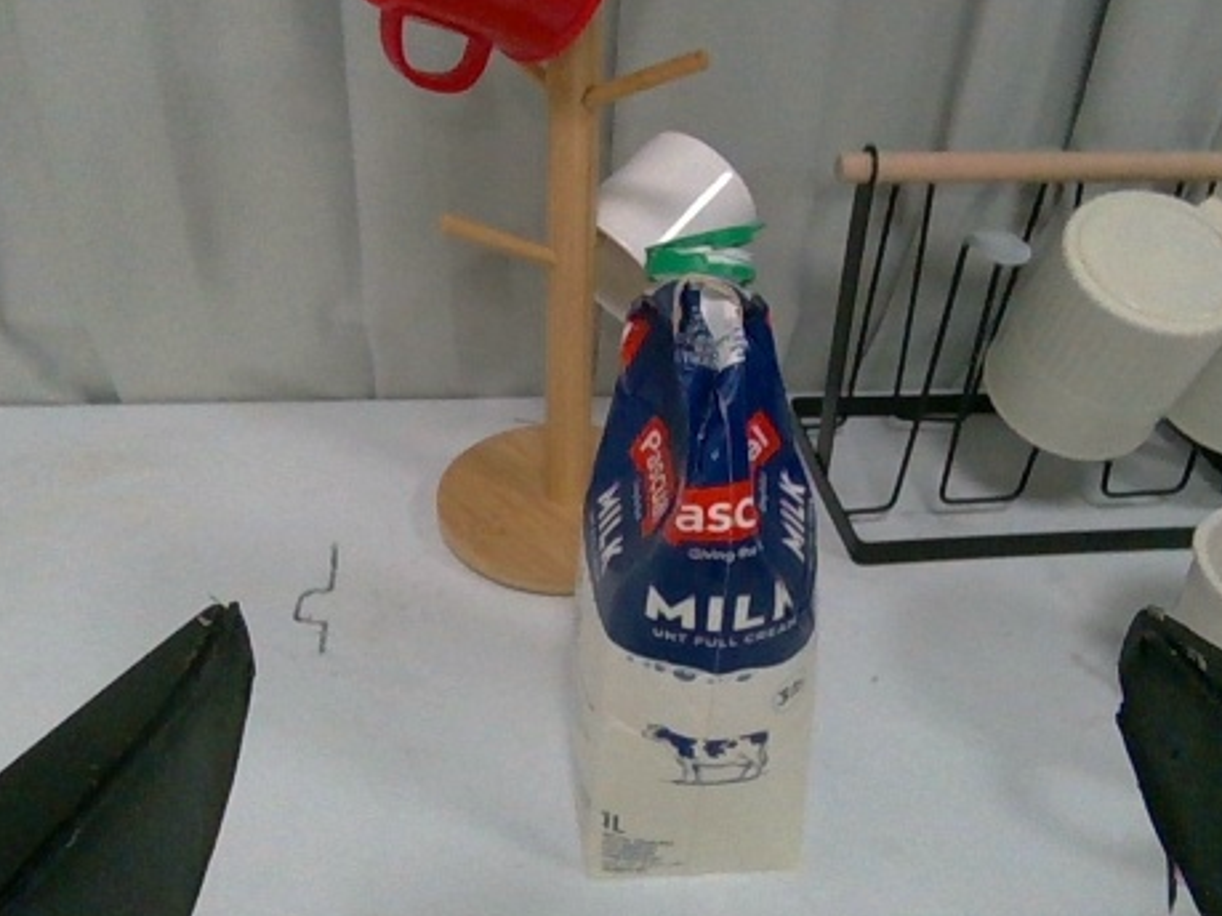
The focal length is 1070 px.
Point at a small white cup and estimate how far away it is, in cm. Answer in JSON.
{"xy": [680, 187], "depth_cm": 46.5}
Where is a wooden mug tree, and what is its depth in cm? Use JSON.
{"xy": [512, 488], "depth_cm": 52.4}
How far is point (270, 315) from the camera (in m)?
0.57
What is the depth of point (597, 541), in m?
0.32
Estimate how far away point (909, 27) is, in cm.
50.3
